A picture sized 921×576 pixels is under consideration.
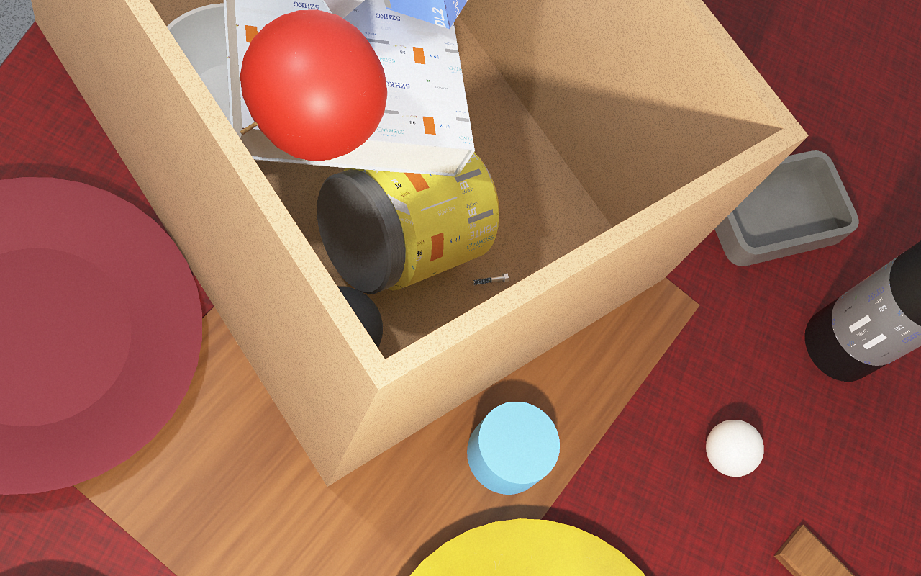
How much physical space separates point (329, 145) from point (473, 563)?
0.949ft

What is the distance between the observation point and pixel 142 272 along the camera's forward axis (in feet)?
2.45

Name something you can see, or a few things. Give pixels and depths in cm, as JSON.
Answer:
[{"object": "cylinder", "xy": [513, 448], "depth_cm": 73.3}, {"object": "tray", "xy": [789, 212], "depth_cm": 89.2}]

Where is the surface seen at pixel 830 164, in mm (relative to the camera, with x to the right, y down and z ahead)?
(297, -99, 894)

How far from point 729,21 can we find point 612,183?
236 millimetres

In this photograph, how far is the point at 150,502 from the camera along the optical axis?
0.70 metres

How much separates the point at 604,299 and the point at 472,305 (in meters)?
0.10

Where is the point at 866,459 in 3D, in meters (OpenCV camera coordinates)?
(0.302, 0.127, 0.828)

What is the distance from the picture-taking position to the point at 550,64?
81.4 centimetres

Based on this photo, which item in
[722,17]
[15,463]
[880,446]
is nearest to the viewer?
[15,463]

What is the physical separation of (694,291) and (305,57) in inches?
15.38

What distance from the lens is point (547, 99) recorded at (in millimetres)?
840

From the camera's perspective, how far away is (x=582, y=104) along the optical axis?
805mm

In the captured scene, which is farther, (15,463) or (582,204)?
(582,204)

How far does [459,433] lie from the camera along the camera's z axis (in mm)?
764

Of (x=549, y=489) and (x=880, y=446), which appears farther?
(x=880, y=446)

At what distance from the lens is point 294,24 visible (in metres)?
0.59

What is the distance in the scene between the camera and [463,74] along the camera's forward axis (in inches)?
34.30
